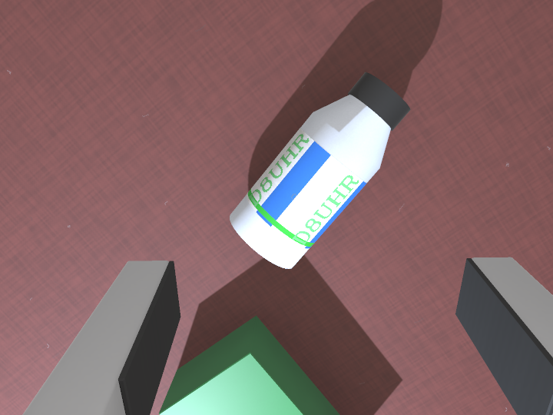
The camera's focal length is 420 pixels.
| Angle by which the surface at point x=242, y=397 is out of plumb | 90 deg |
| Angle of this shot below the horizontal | 76 deg |
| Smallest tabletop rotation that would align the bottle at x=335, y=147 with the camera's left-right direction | 51 deg |
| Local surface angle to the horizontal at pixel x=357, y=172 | 31 deg |
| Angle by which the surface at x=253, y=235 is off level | 22 deg |
